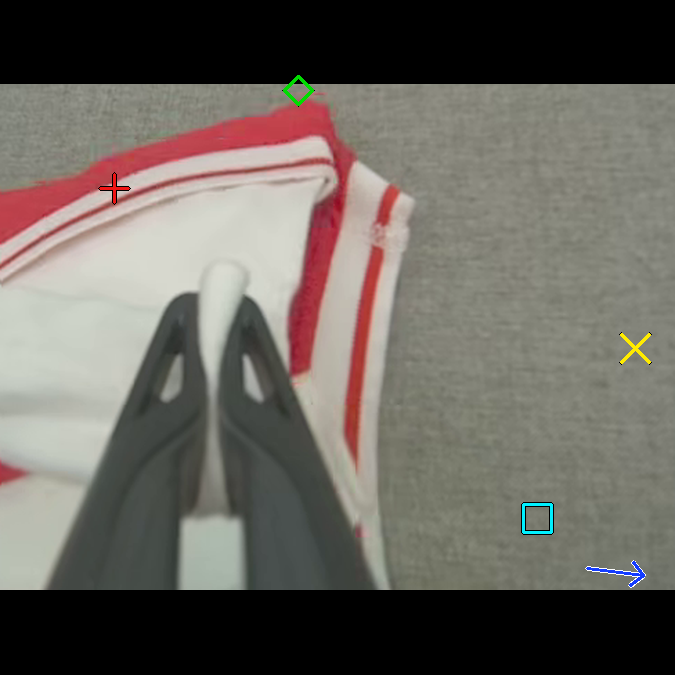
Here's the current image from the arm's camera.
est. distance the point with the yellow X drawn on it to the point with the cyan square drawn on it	4.5 centimeters.
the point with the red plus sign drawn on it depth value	15.6 centimeters.
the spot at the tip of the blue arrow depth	15.1 centimeters.
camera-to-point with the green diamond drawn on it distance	19.3 centimeters.
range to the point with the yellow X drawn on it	16.5 centimeters.
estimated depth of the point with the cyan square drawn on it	15.5 centimeters.
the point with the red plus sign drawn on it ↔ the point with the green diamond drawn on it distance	6.7 centimeters.
